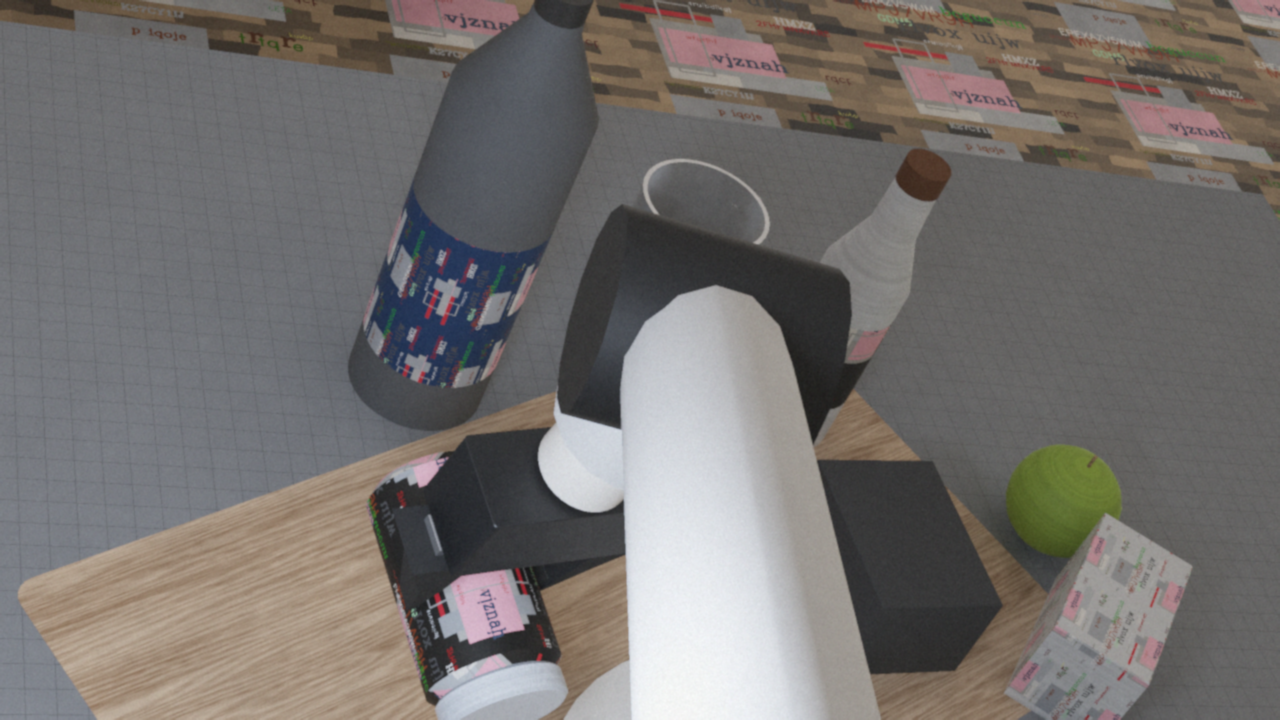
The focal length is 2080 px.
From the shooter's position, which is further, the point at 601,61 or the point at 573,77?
the point at 601,61

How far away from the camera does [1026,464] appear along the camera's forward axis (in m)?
1.394

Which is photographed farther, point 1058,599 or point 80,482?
point 1058,599

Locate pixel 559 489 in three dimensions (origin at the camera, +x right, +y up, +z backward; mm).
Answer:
(-35, -56, -904)

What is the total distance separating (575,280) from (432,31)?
128.3cm

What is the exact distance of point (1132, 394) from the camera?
158.0 cm

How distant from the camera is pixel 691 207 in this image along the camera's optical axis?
1.430 m

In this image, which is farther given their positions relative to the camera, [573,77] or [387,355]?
[387,355]

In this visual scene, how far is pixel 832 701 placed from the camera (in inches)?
20.45

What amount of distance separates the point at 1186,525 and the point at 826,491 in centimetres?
34.6

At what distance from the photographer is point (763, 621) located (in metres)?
0.550

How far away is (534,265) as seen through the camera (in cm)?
122.7

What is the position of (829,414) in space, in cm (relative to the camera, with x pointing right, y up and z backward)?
(12.6, -3.6, -138.5)

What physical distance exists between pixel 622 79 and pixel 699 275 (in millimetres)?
1956

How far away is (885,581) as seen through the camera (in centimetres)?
124.0

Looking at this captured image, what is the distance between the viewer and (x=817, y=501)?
651mm

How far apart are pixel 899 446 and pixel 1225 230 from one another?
0.512 m
